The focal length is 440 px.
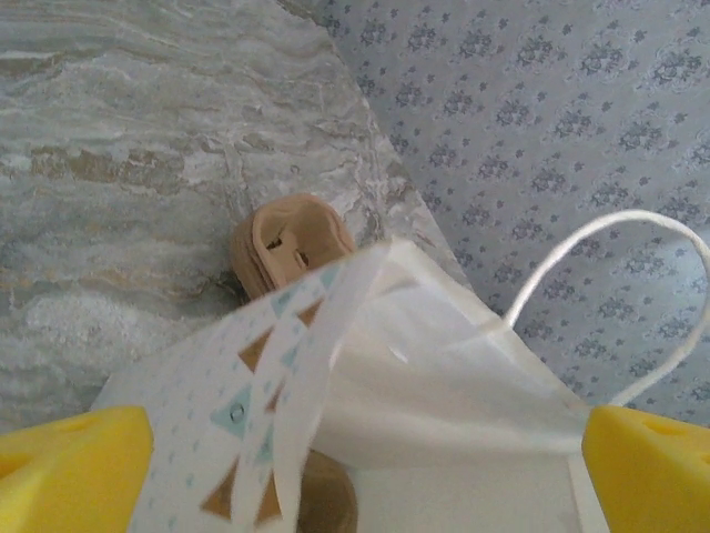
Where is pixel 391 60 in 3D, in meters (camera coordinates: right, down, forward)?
(0.051, -0.342, 0.718)

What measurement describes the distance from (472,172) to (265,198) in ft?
1.292

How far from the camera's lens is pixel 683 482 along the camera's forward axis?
0.066 meters

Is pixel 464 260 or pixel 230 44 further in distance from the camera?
pixel 464 260

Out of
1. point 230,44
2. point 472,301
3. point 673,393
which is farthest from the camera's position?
point 673,393

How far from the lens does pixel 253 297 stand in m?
0.359

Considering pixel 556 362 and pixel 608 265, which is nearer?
pixel 608 265

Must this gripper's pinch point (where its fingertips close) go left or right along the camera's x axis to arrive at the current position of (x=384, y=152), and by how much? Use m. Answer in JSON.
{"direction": "right", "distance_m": 0.035}

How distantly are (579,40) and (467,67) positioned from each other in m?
0.155

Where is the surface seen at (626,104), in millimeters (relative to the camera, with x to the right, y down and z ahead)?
(357, -217, 578)

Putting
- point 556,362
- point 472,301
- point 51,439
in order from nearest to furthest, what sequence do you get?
1. point 51,439
2. point 472,301
3. point 556,362

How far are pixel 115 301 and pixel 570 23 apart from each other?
2.075 ft

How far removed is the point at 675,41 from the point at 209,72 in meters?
0.557

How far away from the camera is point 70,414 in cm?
28.2

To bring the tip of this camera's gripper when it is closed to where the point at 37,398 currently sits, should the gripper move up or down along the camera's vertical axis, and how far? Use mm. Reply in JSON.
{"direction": "down", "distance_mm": 48}

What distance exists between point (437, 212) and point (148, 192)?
1.712 feet

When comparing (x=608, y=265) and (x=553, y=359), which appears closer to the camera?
(x=608, y=265)

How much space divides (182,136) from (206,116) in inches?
1.72

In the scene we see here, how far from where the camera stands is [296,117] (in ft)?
1.797

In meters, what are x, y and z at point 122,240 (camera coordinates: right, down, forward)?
(-0.189, -0.021, 0.343)

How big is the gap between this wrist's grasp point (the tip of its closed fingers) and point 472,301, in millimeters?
80

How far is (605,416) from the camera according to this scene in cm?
8.7

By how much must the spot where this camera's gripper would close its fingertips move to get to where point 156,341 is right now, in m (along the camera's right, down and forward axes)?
(-0.159, 0.023, 0.243)

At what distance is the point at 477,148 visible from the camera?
0.702 metres

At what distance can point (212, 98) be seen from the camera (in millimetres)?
460

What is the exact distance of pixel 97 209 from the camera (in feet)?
1.107

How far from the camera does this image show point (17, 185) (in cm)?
30.5
